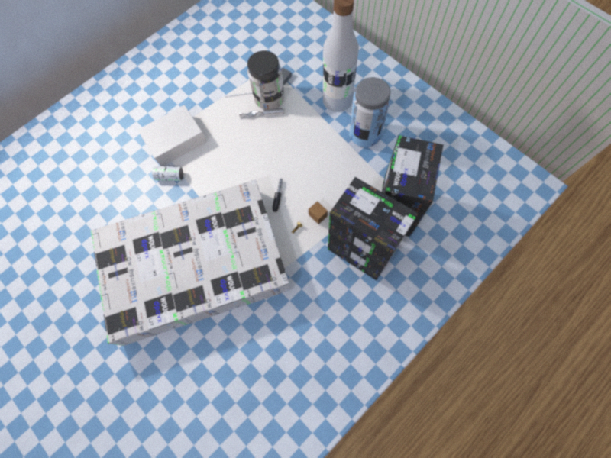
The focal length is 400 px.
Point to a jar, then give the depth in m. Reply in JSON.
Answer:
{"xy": [369, 111], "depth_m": 0.663}

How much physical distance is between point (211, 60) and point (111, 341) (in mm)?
589

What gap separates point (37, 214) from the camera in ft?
2.445

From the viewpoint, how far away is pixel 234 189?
689mm

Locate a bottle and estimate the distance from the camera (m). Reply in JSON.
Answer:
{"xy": [340, 59], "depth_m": 0.665}

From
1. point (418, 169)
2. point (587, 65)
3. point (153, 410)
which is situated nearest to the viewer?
point (418, 169)

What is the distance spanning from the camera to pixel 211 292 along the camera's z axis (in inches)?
24.79

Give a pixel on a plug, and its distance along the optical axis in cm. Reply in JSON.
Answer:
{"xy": [277, 197], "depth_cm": 72.5}

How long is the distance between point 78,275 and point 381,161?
0.582 meters

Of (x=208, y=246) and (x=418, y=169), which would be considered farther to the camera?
(x=208, y=246)

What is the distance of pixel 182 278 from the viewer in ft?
2.096

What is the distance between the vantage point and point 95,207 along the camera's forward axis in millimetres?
746

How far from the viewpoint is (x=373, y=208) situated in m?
0.537

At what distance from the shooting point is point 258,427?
61.0 centimetres

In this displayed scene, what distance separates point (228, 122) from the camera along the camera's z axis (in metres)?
0.798

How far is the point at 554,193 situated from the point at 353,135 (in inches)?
14.79

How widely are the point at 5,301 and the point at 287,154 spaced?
0.556m

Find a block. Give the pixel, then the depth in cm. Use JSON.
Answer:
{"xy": [318, 212], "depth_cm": 69.5}

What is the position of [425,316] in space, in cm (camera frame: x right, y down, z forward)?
(19.6, 14.3, 65.7)

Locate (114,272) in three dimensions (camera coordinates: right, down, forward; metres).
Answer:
(-0.308, 0.071, 0.646)

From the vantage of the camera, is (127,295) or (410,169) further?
(127,295)
